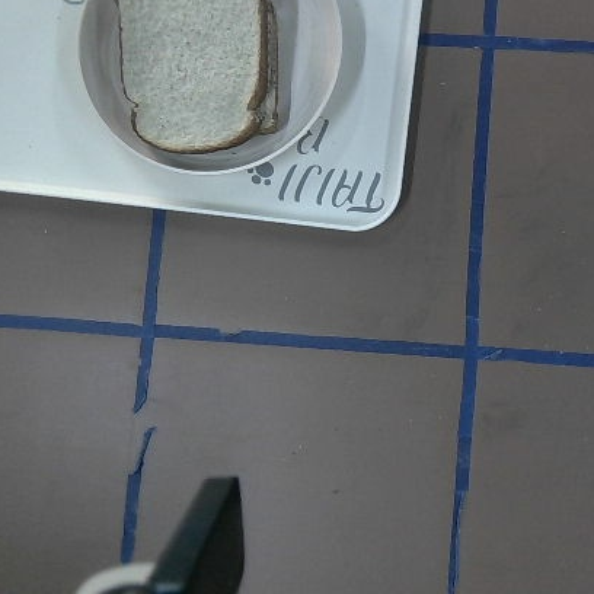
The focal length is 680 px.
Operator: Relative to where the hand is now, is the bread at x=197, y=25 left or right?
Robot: left
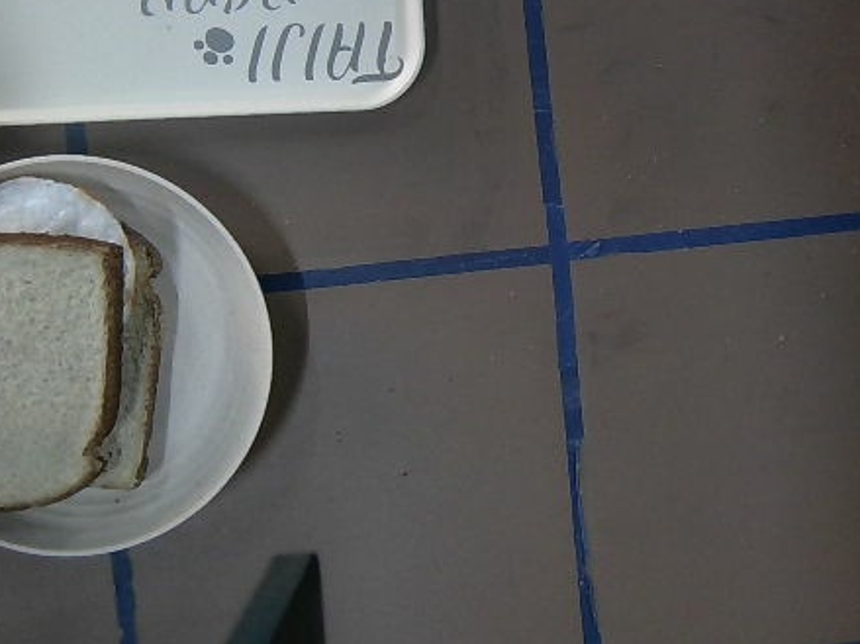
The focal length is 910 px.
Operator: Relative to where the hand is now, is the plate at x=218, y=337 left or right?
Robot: left
